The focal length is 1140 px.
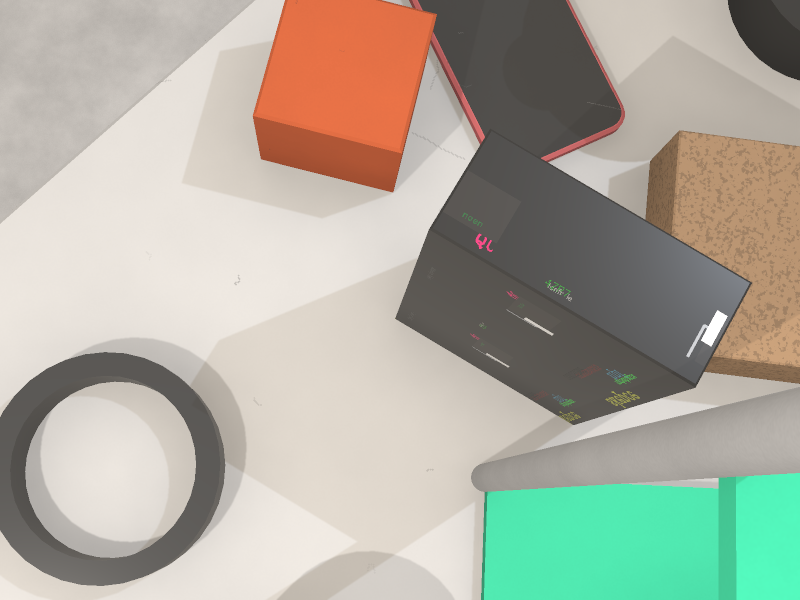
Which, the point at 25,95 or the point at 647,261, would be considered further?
the point at 25,95

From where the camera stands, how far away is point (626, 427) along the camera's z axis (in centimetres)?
51.3

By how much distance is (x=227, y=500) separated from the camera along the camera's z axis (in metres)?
0.496

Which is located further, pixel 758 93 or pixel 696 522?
pixel 758 93

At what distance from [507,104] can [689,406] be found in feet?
0.530

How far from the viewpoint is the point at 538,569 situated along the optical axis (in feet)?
1.610

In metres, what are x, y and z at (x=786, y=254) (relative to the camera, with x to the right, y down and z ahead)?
(0.164, -0.019, 0.483)

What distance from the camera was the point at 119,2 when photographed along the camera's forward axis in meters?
1.400

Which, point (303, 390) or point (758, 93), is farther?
point (758, 93)

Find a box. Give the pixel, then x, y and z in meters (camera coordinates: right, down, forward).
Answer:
(565, 289), at (0.050, -0.003, 0.344)

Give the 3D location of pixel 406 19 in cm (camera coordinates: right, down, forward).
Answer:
(0.3, -11.7, 47.4)

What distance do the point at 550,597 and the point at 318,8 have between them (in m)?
0.268

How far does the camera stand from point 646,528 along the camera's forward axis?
1.630ft

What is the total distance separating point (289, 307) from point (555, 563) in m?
0.162

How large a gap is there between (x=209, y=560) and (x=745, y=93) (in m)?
0.330

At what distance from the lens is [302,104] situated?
0.464 meters

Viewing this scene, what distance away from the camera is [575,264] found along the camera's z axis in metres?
0.346

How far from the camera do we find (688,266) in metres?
0.348
